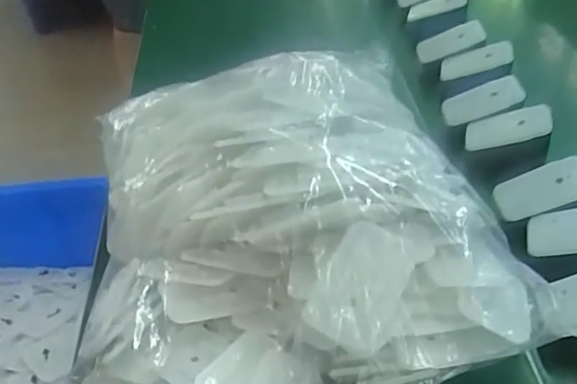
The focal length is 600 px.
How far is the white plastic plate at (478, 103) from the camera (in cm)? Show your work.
Edge pixels: (442, 115), (523, 87)
Physical size ≈ 7.7 cm
Size in pixels = √((523 - 442)² + (115 - 87)²) = 86 px
Distance from the camera = focal length · physical size / size in pixels = 600 · 7.7 / 86 = 53.7 cm
